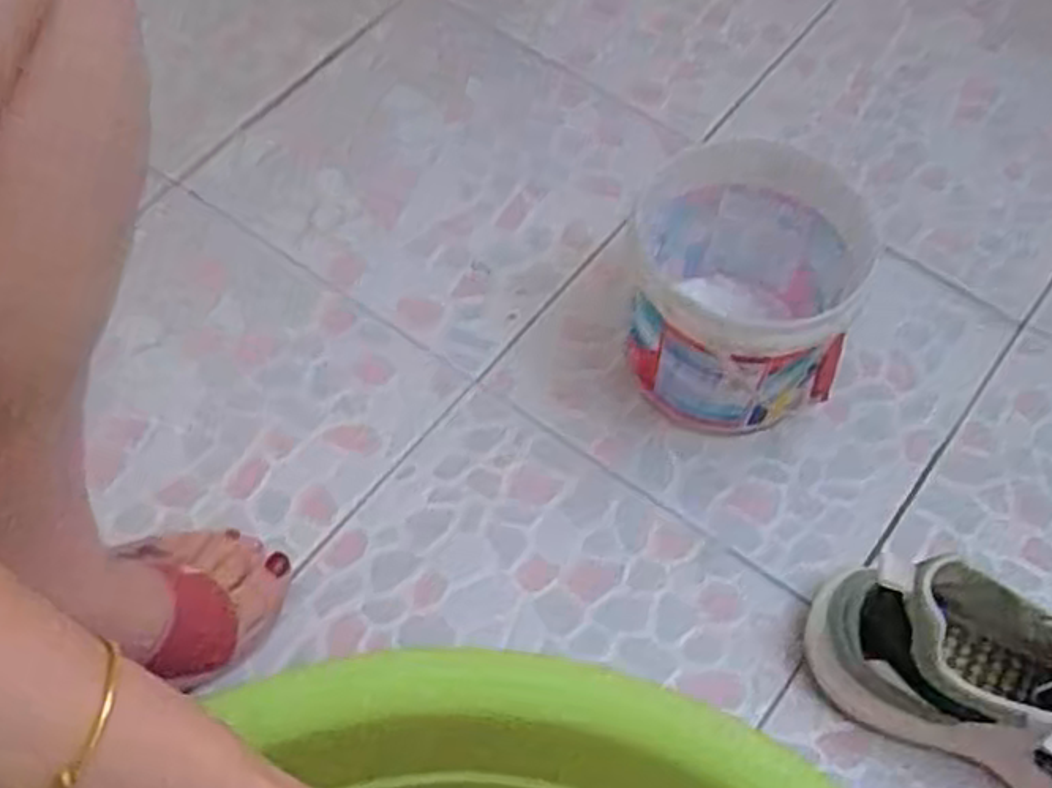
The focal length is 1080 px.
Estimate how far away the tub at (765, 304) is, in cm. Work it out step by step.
Endpoints: (747, 140), (747, 433)
Real size ≈ 19.5 cm
Size in pixels = 433 − 140 = 293 px
Distance = focal length × real size / size in pixels = 1080 × 19.5 / 293 = 71.9 cm
